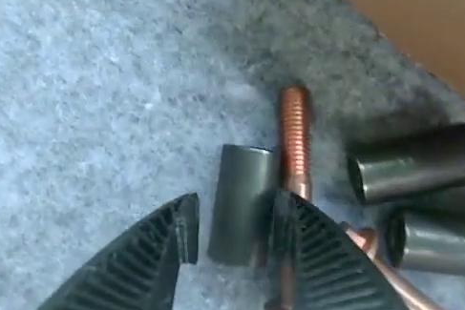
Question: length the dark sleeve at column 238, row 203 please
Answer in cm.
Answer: 3.5

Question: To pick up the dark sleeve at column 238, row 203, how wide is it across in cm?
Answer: 1.8

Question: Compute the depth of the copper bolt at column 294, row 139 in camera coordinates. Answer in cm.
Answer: 13.4

